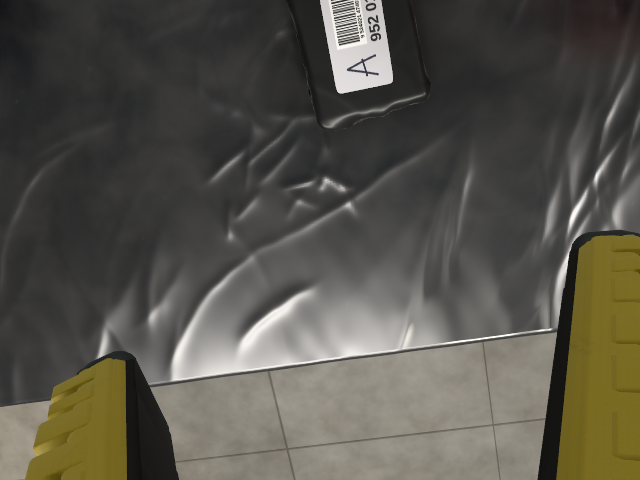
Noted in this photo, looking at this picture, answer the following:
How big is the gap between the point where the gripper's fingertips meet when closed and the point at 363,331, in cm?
30.6

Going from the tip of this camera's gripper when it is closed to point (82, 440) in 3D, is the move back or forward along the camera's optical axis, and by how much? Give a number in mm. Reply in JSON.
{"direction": "back", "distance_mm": 33}

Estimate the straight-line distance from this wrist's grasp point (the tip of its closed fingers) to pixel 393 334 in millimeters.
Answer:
308

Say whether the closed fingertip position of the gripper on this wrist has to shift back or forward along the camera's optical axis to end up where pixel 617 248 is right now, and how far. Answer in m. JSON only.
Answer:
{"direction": "back", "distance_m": 0.026}

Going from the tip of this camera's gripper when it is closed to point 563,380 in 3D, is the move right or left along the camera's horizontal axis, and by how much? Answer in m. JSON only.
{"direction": "right", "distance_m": 0.029}

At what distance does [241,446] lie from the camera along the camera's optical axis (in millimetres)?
1366

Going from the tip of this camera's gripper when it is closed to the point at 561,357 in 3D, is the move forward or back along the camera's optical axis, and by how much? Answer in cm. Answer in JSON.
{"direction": "back", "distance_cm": 4.8}

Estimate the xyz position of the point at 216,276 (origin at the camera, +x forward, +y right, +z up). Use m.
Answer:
(0.435, -0.082, -0.029)

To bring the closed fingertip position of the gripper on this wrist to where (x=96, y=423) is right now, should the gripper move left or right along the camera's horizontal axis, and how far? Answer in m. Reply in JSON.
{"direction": "left", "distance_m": 0.053}

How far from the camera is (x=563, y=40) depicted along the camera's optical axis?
36.8 centimetres

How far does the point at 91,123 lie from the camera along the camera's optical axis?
1.338 feet

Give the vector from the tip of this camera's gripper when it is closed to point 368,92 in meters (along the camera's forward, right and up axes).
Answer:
(0.206, 0.022, 0.119)

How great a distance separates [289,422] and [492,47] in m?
1.137

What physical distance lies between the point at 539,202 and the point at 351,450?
3.588ft

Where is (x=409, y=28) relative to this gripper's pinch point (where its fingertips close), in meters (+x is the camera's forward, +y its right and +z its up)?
(0.194, 0.046, 0.154)

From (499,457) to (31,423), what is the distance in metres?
1.168

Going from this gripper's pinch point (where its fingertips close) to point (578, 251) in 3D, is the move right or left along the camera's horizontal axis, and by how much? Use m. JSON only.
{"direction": "right", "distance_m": 0.048}

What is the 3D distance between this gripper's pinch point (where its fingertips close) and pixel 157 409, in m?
0.053

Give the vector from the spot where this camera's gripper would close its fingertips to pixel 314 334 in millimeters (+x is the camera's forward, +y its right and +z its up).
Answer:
(306, -13, -50)

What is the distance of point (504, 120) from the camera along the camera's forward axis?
38.6 cm
